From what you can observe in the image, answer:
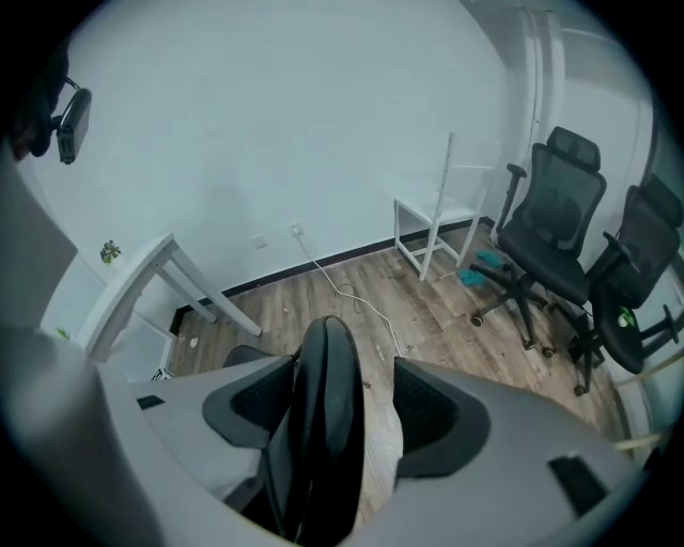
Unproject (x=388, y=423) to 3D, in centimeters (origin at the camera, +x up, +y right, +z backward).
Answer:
(-64.0, 19.6, -55.2)

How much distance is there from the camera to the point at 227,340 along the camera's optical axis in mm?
937

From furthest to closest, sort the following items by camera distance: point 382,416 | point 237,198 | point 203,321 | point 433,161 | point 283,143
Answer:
point 203,321
point 433,161
point 237,198
point 283,143
point 382,416

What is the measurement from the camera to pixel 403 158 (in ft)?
2.725

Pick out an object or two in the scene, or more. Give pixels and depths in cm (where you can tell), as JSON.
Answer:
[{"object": "backrest", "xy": [321, 427]}, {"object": "white frame stand", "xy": [438, 220], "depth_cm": 71.1}]

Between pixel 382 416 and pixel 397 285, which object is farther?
pixel 397 285

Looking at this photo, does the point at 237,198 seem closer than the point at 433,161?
Yes

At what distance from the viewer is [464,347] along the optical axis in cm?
70.8

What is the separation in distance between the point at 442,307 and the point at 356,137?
43.08 inches

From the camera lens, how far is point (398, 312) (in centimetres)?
91.7

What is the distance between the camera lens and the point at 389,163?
2.758ft

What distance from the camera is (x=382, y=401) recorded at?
2.048 feet

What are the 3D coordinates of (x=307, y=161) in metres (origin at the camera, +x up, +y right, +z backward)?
(0.622, -0.195, -0.736)

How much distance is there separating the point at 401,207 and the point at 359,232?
356 mm

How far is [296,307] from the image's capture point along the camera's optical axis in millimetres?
1047

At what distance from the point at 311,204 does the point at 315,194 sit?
2.52 inches

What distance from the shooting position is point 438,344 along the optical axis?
2.463ft

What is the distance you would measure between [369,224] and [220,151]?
100.7 cm
